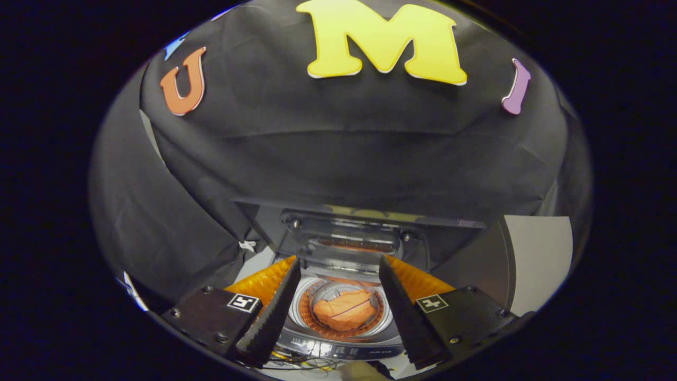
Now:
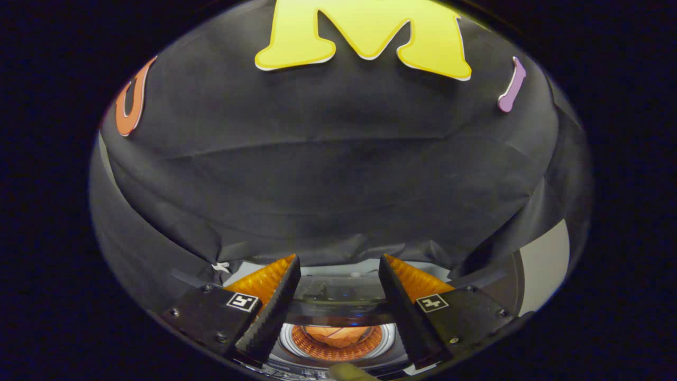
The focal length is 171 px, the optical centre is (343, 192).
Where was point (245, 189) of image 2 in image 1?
[289, 168]
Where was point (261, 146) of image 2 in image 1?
[307, 133]
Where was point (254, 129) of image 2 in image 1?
[303, 119]
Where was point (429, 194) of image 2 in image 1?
[445, 187]
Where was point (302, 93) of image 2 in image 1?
[341, 96]
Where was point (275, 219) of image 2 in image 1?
[309, 198]
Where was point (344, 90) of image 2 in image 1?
[371, 95]
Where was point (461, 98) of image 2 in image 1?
[463, 100]
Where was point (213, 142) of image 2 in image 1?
[268, 127]
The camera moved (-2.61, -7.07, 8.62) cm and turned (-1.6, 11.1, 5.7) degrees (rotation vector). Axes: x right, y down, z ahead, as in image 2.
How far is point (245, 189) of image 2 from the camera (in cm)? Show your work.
In image 1: (289, 168)
Lens distortion: too large to triangulate
Estimated depth ~ 39.0 cm
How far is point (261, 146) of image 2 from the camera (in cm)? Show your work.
In image 1: (307, 133)
Lens distortion: too large to triangulate
Estimated depth ~ 30.2 cm
